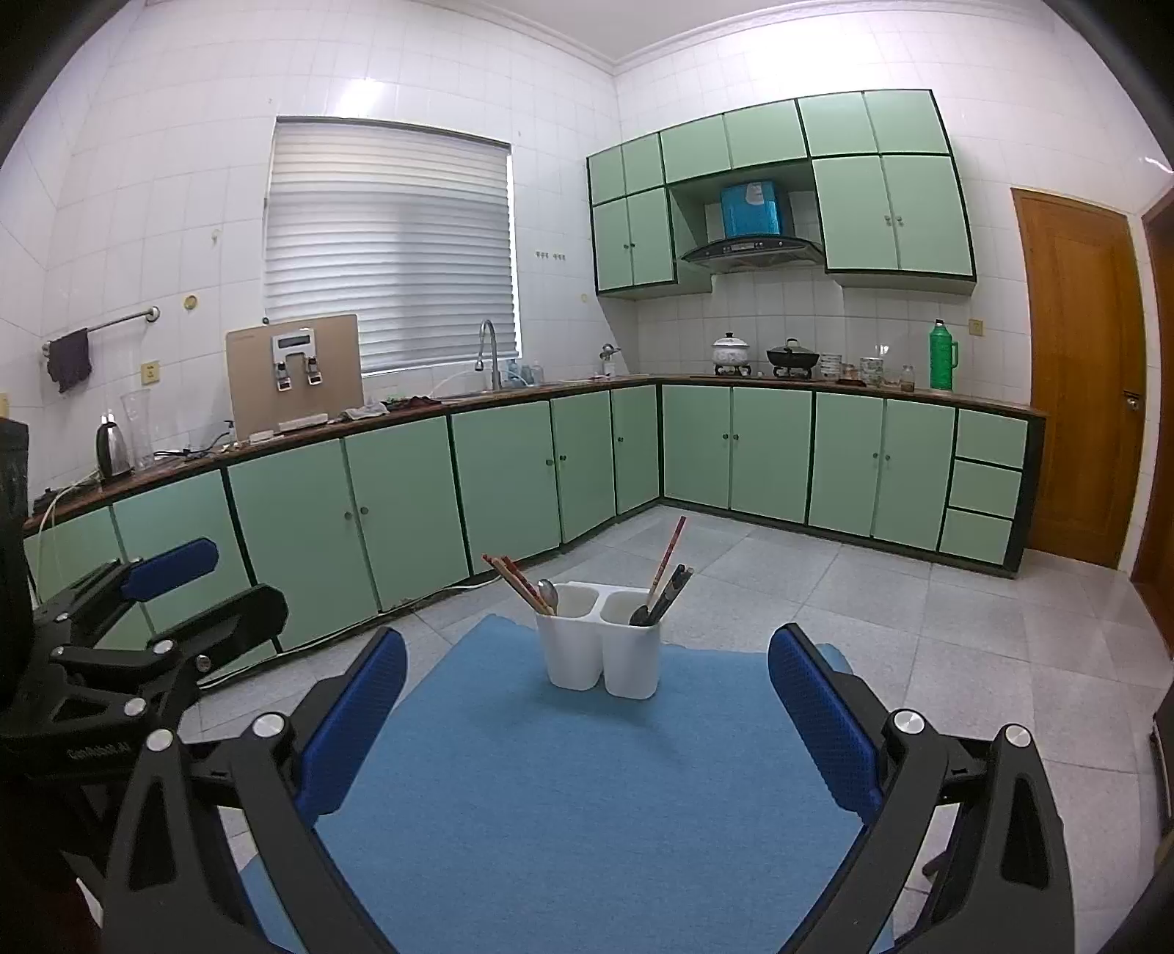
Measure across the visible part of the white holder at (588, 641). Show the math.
Physical size ≈ 14.1 cm
Edges: (538, 632), (659, 646)
Size in pixels = sqrt((659 - 538)^2 + (646 - 632)^2) = 122 px
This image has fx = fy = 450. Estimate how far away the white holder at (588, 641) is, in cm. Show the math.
Depth = focal length * physical size / size in pixels = 450 * 14.1 / 122 = 52.0 cm
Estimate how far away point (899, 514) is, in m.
1.78
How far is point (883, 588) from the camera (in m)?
1.57
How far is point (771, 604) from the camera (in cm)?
159.8
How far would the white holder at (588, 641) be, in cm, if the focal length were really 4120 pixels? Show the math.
Depth = focal length * physical size / size in pixels = 4120 * 14.1 / 122 = 476.2 cm
